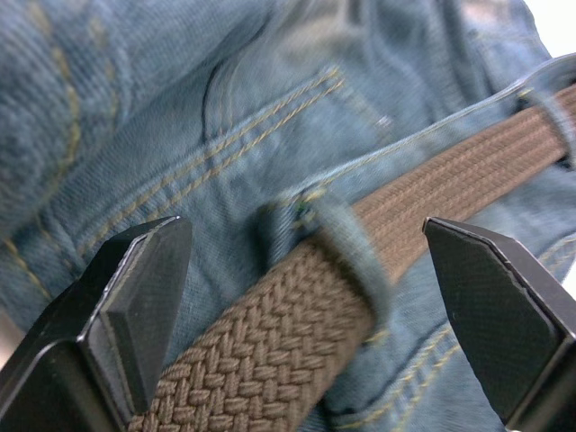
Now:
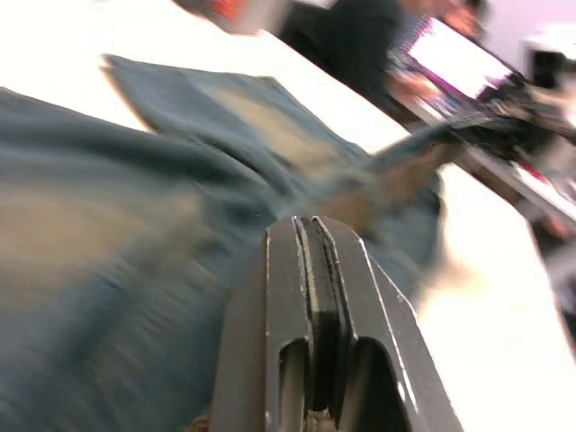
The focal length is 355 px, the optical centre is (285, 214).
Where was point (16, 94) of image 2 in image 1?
out of view
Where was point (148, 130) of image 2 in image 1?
out of view
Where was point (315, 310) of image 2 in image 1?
moved
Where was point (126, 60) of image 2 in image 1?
out of view
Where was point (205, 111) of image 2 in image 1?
out of view
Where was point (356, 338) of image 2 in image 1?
on the gripper
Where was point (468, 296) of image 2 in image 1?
out of view
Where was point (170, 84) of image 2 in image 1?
out of view
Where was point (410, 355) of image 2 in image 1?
on the gripper
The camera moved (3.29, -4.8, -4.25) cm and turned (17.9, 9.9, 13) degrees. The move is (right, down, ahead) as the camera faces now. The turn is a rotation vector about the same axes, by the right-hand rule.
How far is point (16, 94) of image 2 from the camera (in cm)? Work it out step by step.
Same point in image 1: out of view, so can't triangulate
Depth ≈ 22.3 cm
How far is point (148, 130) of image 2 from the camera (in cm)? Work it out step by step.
Same point in image 1: out of view, so can't triangulate
Depth ≈ 26.8 cm
